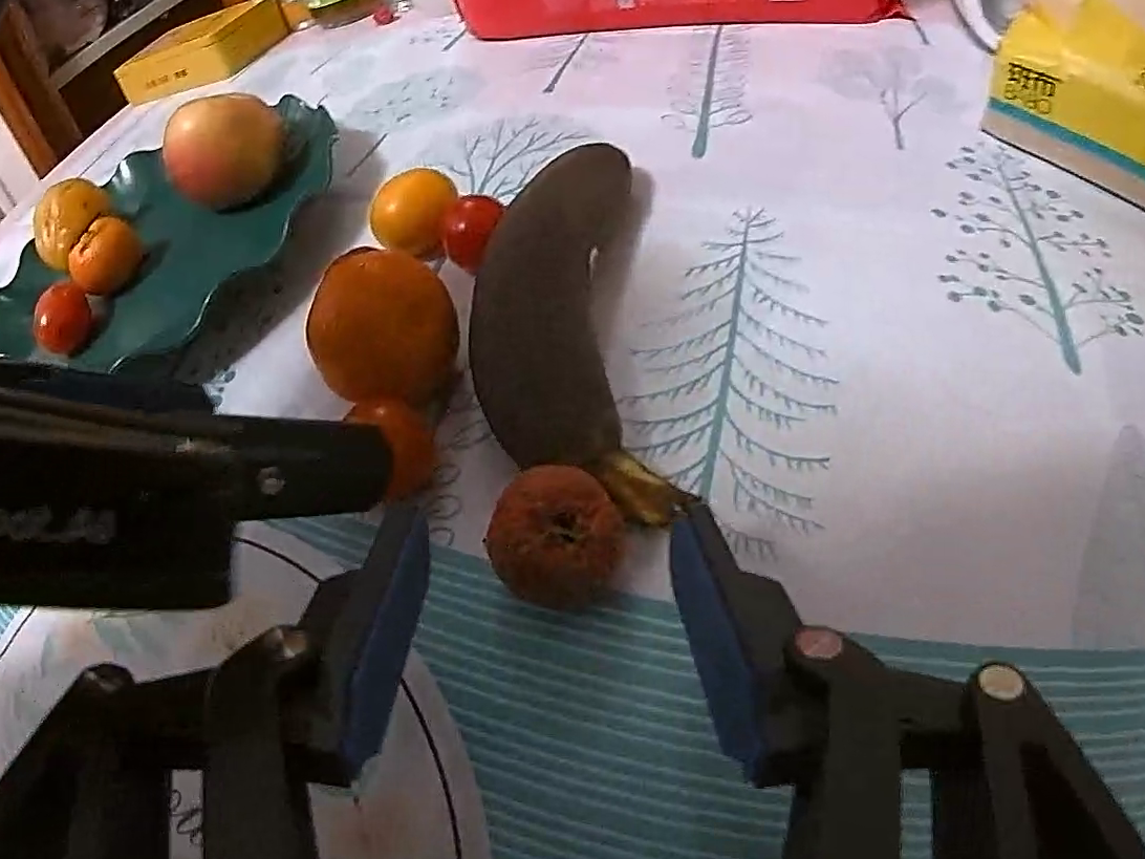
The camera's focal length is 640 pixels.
What depth would a depth sensor at the camera report for the brown wrinkled fruit at (557, 538)? Round it. Say it as you would aloud. Thirteen centimetres.
I need the width of the brown wrinkled fruit at (557, 538). Round it. Say it as you would aloud. Three centimetres.
